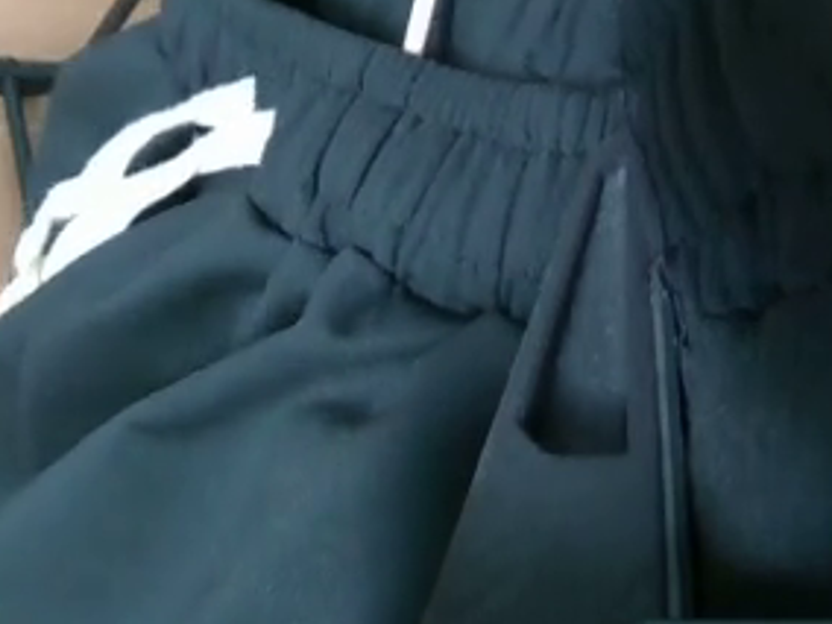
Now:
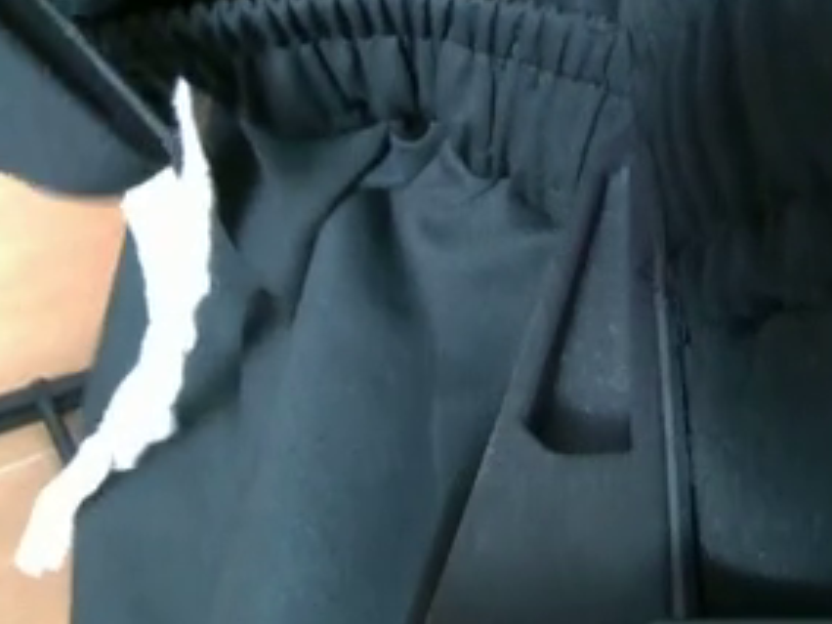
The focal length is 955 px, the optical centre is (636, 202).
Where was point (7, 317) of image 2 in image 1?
out of view
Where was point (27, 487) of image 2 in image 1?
out of view
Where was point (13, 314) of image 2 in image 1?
out of view
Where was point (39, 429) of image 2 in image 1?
out of view
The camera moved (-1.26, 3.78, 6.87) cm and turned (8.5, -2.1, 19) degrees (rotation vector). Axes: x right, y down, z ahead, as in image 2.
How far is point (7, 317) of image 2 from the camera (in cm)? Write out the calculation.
Match in image 1: out of view, so can't triangulate
Estimated depth ≈ 125.7 cm
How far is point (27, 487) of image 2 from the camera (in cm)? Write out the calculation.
Match in image 1: out of view, so can't triangulate
Estimated depth ≈ 113.3 cm
